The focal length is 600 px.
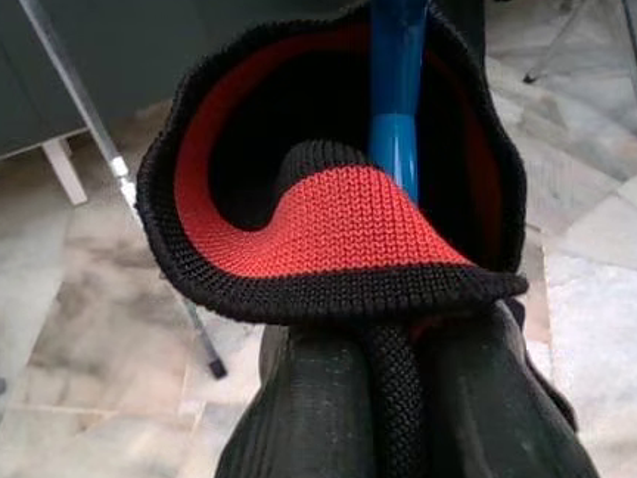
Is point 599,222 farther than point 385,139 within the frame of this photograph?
Yes

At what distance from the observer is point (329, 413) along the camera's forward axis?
0.199 ft

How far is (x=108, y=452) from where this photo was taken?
2.990 ft

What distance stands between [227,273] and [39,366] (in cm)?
111.1

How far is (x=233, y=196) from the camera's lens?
0.11 meters

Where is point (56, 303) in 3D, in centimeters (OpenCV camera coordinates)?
(-50.7, 12.5, 117.5)

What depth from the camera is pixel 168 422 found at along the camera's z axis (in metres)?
0.93

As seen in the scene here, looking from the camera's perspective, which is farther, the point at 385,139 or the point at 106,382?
the point at 106,382

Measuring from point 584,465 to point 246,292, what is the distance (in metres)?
0.04

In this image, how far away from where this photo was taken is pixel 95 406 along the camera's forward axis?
977mm

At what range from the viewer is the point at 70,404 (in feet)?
3.24

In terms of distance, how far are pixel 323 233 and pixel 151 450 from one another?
3.016 feet

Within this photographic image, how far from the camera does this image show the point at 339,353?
6.8 centimetres

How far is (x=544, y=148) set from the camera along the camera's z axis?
53.16 inches

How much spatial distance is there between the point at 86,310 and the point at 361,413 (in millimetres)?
1180

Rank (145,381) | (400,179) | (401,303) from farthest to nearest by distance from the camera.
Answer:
(145,381) > (400,179) > (401,303)

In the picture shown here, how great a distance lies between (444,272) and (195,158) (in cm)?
4.8

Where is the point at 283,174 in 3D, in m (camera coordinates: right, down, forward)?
(-0.005, -0.010, 0.097)

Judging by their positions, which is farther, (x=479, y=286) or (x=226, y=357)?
(x=226, y=357)

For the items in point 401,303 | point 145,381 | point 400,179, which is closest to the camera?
point 401,303

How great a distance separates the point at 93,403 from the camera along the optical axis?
98.2 cm

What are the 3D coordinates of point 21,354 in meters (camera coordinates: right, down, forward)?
(-0.535, 0.210, 1.088)

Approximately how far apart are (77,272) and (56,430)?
0.38 meters
